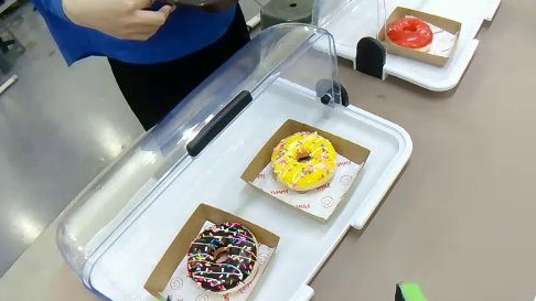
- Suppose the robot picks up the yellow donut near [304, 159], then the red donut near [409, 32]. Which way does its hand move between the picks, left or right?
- Right
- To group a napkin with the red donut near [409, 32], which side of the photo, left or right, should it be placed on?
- Right
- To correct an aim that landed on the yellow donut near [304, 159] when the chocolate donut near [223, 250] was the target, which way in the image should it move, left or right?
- Left
